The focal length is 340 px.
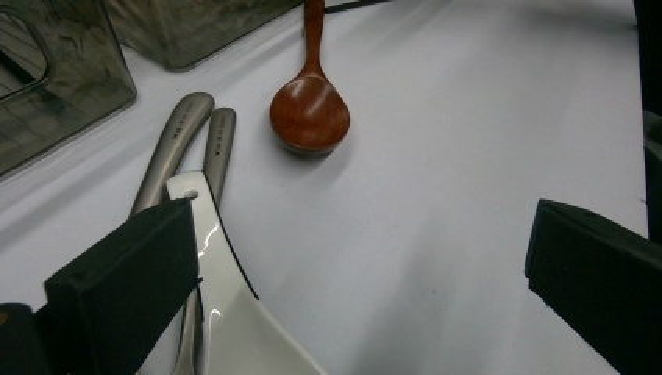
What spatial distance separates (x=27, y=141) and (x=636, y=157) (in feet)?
1.069

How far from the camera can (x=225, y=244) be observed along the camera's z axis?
12.2 cm

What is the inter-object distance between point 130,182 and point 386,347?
5.15 inches

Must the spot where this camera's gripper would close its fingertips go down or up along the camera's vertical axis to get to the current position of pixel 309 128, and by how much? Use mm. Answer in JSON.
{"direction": "up", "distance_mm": 36}

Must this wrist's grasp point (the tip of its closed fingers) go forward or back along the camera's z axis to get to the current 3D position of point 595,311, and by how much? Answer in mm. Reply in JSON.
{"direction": "back", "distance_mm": 46}

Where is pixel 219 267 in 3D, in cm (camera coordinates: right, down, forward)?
(-3.9, 2.8, 11.7)

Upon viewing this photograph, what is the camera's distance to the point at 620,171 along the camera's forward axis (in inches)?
7.78

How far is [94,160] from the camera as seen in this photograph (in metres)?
0.159

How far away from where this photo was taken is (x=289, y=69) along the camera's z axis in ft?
0.726

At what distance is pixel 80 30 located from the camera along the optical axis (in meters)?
0.144

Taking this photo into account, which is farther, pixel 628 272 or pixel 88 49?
pixel 88 49

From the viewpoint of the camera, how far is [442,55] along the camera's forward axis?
0.257 metres

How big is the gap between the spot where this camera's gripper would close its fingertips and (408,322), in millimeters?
51

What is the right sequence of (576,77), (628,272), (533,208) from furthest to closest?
(576,77) → (533,208) → (628,272)

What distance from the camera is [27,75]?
5.31 inches

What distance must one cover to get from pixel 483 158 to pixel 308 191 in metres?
0.103

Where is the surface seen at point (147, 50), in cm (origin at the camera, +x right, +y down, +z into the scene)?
(-11.1, -8.2, 20.3)

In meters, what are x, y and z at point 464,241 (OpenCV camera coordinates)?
(0.061, 0.025, 0.155)

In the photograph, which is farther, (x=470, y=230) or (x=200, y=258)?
(x=470, y=230)

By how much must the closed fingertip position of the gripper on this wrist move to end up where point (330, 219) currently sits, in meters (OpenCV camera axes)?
(-0.010, 0.007, 0.041)

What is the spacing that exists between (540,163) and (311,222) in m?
0.140

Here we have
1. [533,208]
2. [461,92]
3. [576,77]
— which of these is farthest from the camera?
[576,77]

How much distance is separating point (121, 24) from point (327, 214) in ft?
0.558

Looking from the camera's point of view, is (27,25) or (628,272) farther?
(27,25)

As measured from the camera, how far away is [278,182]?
16.4cm

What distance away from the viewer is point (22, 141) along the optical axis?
14.5 centimetres
